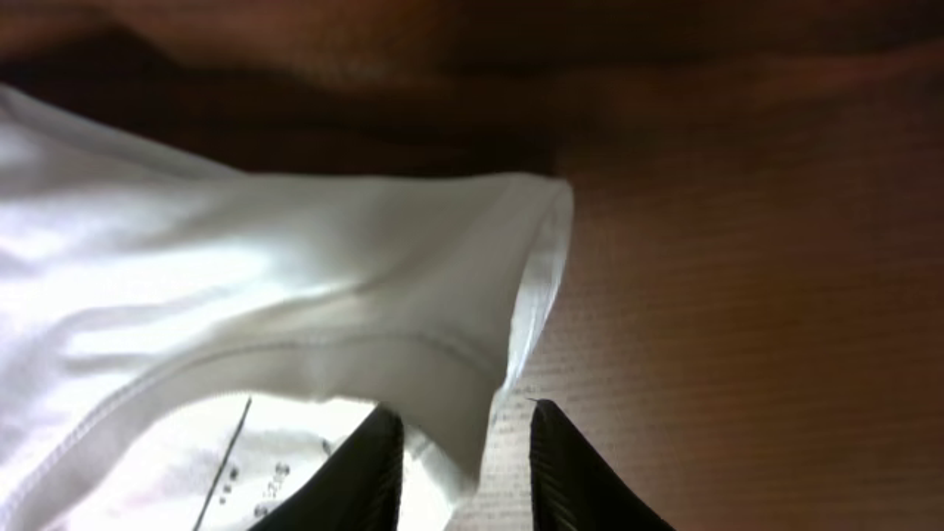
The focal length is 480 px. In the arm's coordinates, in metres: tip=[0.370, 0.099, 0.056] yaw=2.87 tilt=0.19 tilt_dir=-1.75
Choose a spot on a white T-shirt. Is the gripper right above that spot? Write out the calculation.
White T-shirt: pixel (227, 301)
Going straight down, the gripper lands at: (472, 319)
Gap right in the image ≈ -0.067 m
Gap up in the image ≈ 0.014 m
Image right, in the arm's axes = (cos(yaw), sin(yaw)) = (cos(2.87), sin(2.87)) = (-0.963, 0.268)
Image up, in the arm's axes = (-sin(yaw), cos(yaw)) = (-0.268, -0.963)
Move = gap right × image right + gap up × image up = -0.067 × (-0.963, 0.268) + 0.014 × (-0.268, -0.963) = (0.061, -0.031) m
Target = tip + move = (0.370, 0.099) + (0.061, -0.031) = (0.431, 0.068) m
Length of the move = √(0.061² + (-0.031)²) = 0.068 m
Lined up (within 0.02 m)? 0.068 ≥ 0.02, so no
